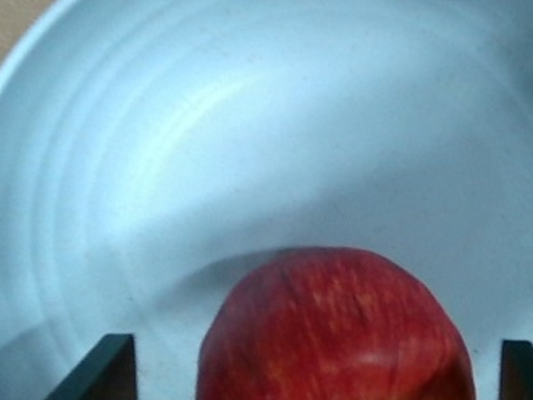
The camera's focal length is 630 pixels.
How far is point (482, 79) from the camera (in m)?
0.180
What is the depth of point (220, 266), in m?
0.189
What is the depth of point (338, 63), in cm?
17.7
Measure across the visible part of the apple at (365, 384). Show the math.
True size ≈ 6.5 cm
Opposite edges: (197, 384), (474, 384)
Size in pixels = 474 − 197 = 277 px
